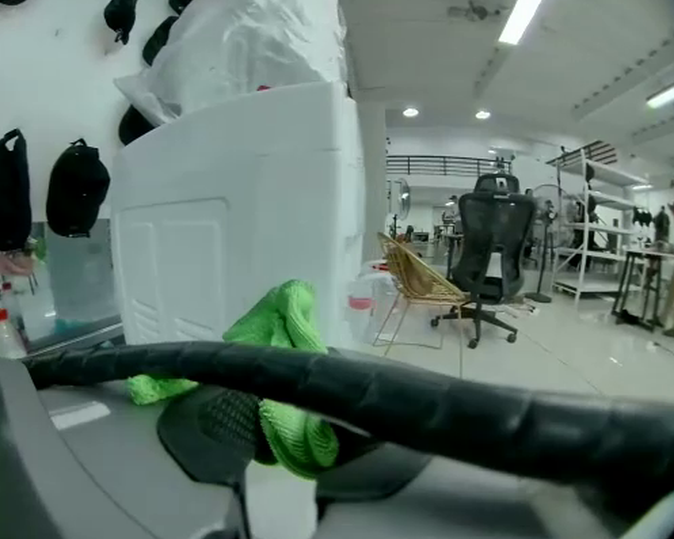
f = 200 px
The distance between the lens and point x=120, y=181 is 0.124 m.
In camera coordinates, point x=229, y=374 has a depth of 0.068 m.
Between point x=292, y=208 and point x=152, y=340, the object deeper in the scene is point x=152, y=340.
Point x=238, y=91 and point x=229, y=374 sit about 0.235 m from each other.
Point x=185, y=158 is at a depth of 0.107 m.
